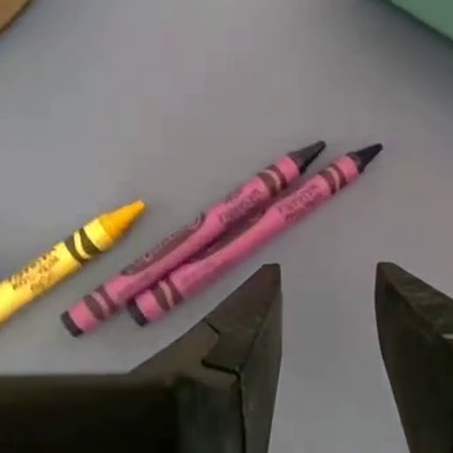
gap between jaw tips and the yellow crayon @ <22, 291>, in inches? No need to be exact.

Measured from the fingertips, the yellow crayon @ <22, 291> is 3 inches away.

